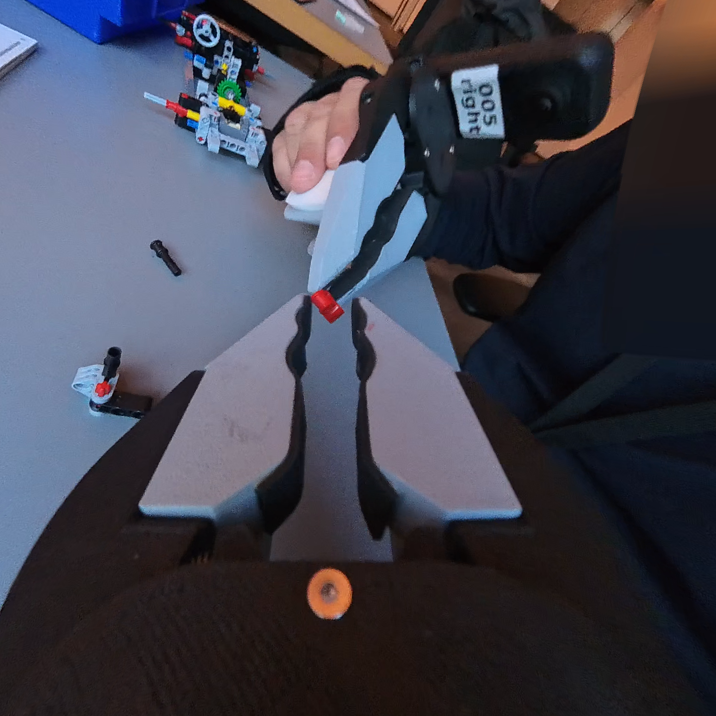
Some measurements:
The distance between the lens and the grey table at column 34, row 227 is 0.178 meters.
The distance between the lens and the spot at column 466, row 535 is 0.064 meters.
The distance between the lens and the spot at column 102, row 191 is 0.214 meters.
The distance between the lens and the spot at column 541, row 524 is 0.066 meters.
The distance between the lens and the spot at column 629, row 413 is 0.255 meters.
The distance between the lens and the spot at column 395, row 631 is 0.049 meters.
